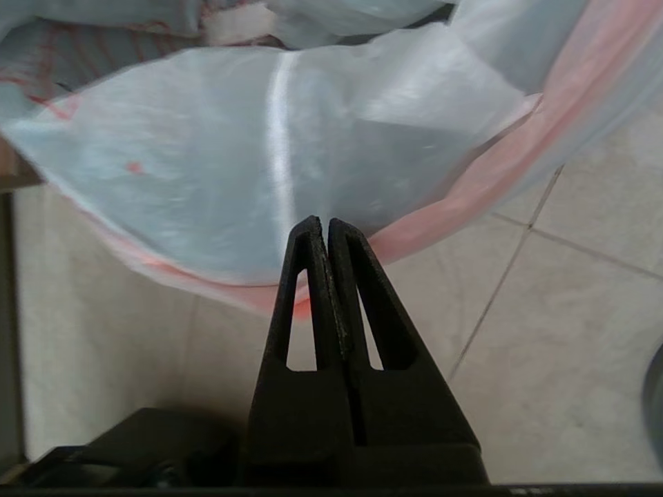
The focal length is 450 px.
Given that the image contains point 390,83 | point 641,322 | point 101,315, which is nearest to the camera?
point 390,83

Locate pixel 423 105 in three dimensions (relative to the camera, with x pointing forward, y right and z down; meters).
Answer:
(0.137, 0.027, -0.043)

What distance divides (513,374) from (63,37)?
41.3 centimetres

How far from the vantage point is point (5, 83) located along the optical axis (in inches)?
6.62

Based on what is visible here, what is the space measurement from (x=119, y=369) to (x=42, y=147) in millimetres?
597

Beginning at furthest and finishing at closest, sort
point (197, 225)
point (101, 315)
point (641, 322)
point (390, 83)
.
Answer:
point (101, 315), point (641, 322), point (197, 225), point (390, 83)

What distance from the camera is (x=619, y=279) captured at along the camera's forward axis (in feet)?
1.17

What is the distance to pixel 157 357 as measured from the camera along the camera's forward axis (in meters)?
0.62

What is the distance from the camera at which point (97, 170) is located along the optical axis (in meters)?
0.16

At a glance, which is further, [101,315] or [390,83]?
[101,315]

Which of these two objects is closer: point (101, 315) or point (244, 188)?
point (244, 188)

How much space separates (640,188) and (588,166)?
36 mm

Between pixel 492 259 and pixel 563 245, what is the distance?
2.12 inches

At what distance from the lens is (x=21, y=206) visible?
0.66m

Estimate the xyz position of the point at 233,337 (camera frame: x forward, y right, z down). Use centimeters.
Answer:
(54.5, -12.3, 11.1)

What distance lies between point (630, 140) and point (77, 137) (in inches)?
13.70

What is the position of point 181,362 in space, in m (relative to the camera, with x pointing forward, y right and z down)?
(0.600, -0.208, 0.157)

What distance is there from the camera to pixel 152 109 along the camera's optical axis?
0.15 metres

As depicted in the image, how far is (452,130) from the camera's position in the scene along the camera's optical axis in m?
0.14

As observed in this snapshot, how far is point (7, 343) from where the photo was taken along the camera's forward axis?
797 mm

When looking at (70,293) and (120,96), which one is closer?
(120,96)

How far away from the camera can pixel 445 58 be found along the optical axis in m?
0.13

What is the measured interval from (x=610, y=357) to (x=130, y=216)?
37.6 centimetres
